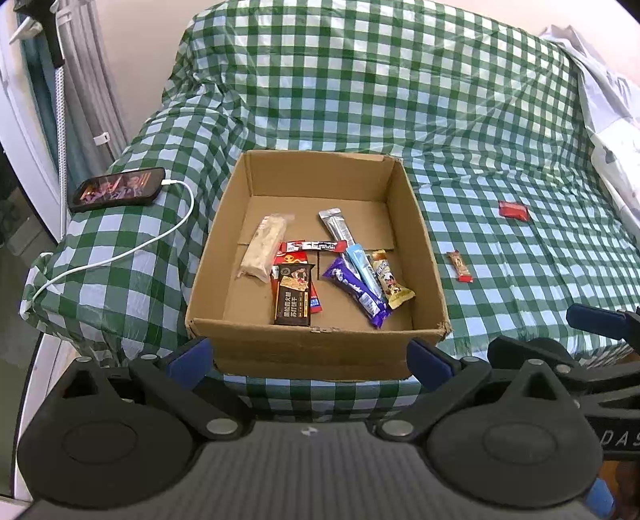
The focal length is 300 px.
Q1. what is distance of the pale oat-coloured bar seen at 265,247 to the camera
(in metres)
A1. Around 0.44 m.

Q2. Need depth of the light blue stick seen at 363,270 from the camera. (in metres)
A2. Around 0.44 m.

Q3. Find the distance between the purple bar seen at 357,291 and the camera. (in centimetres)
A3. Looks like 40 cm.

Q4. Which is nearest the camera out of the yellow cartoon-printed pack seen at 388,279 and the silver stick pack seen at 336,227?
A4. That's the yellow cartoon-printed pack.

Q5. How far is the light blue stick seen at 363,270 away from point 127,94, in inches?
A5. The distance is about 41 in.

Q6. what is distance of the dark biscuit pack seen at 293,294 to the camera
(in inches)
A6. The camera is 16 in from the dark biscuit pack seen at 293,294.

